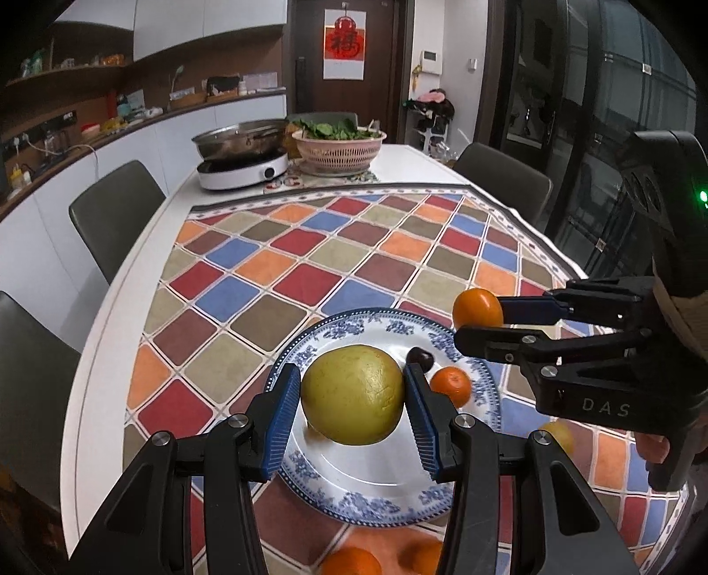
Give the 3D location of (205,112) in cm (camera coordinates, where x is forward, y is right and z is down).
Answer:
(121.0, -90.4, -117.0)

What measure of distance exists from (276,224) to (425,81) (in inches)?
83.74

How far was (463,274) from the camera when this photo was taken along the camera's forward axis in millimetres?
374

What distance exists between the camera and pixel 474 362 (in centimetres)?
25.0

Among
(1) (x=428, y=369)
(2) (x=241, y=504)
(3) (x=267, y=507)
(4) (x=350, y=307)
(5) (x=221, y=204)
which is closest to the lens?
(2) (x=241, y=504)

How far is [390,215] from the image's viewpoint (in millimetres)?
492

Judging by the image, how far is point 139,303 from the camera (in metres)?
0.31

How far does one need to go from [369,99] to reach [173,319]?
2.30 metres

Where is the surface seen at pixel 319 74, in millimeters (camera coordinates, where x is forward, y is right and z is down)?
(1568, -244, -1764)

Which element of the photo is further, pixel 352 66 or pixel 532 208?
pixel 352 66

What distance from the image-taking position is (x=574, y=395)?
6.4 centimetres

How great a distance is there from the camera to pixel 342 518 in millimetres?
150

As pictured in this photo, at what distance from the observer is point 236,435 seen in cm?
6.8

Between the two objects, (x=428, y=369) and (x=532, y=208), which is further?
(x=532, y=208)

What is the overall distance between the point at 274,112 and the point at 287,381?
1821 mm

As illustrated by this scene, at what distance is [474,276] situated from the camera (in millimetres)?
371

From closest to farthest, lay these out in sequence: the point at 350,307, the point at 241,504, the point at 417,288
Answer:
the point at 241,504
the point at 350,307
the point at 417,288

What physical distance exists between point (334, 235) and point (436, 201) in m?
0.28

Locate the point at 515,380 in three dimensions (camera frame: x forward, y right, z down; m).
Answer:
(0.248, 0.178, 0.087)

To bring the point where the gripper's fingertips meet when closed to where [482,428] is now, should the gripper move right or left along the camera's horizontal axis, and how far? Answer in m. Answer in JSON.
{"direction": "right", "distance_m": 0.040}

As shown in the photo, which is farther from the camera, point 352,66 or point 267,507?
point 352,66

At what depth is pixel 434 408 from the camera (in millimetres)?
84

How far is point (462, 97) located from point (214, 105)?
5.596ft

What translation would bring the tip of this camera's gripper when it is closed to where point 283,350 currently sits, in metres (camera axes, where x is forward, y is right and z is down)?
(0.126, -0.065, 0.013)

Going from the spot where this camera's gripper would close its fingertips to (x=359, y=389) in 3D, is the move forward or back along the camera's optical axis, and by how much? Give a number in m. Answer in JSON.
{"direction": "back", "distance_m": 0.033}

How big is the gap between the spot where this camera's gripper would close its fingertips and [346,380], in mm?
32

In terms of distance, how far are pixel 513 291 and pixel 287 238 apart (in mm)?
362
